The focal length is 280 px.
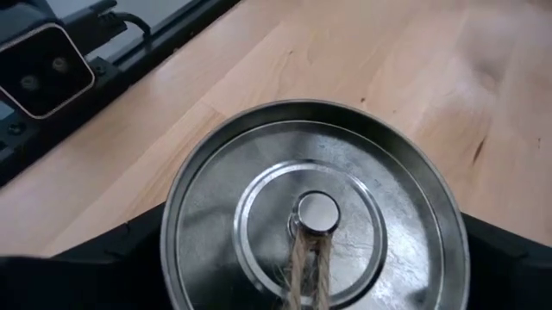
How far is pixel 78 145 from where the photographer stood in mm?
172

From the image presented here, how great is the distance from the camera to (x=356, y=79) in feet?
0.717

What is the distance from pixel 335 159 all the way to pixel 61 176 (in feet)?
0.527

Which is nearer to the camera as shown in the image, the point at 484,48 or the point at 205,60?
the point at 205,60

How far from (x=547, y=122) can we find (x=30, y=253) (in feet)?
1.143

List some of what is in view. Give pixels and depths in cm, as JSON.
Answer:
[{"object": "lidded tin", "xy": [315, 214], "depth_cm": 7.4}]

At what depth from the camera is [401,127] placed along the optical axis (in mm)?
199

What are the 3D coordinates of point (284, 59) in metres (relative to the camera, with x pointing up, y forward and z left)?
(0.075, 0.223, -0.007)

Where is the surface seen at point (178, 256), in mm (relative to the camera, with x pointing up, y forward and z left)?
(-26, 70, 24)

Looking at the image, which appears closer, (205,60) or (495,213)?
(495,213)

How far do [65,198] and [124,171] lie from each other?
0.033 meters

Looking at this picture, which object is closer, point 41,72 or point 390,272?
point 390,272

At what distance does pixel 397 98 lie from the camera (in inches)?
8.36

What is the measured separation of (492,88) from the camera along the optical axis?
0.227 metres

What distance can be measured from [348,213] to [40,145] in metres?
0.184

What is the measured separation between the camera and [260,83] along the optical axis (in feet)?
0.686

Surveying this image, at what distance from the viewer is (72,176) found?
0.161 metres

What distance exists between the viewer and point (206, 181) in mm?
82
